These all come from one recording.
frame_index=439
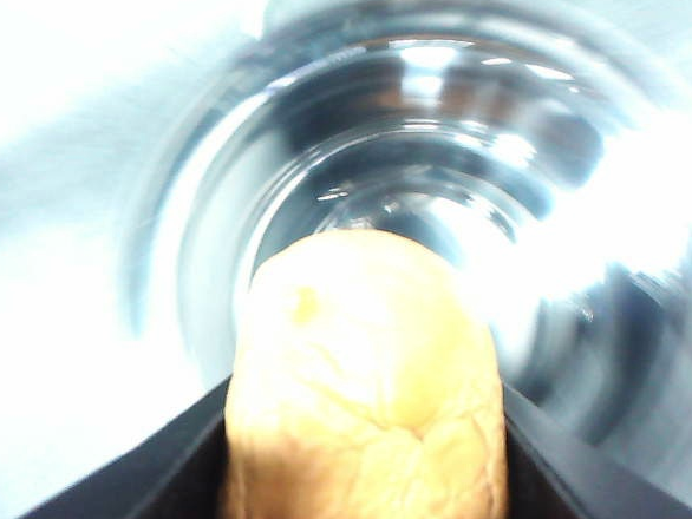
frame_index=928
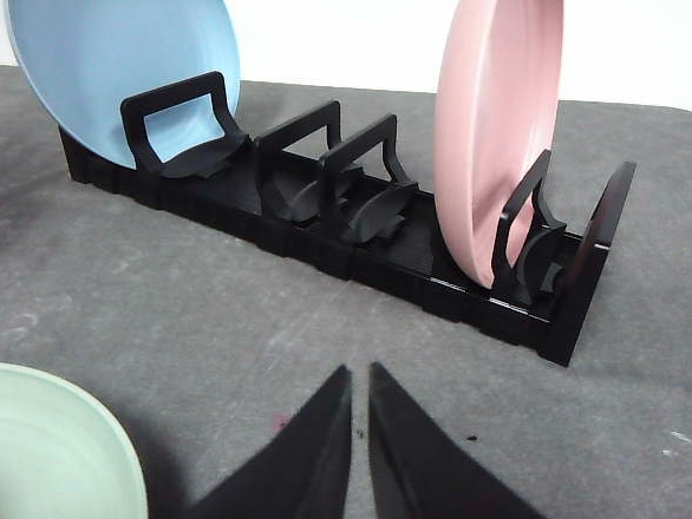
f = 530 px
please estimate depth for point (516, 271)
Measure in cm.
Around 32.9 cm
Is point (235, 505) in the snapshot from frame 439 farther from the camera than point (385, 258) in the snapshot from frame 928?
No
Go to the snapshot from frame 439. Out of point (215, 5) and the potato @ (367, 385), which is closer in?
The potato @ (367, 385)
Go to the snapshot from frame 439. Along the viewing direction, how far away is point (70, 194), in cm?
Around 38.0 cm
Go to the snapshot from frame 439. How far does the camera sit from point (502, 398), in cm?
Around 10.3 cm
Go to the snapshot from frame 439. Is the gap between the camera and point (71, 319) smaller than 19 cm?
No
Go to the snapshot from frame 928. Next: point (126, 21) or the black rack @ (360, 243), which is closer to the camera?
The black rack @ (360, 243)
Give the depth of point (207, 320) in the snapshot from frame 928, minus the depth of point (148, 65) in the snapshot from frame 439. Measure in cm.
-7.7 cm
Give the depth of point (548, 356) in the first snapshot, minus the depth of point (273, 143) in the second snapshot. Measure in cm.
-6.8 cm
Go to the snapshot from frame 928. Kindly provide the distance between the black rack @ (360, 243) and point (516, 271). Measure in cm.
Around 10.2 cm
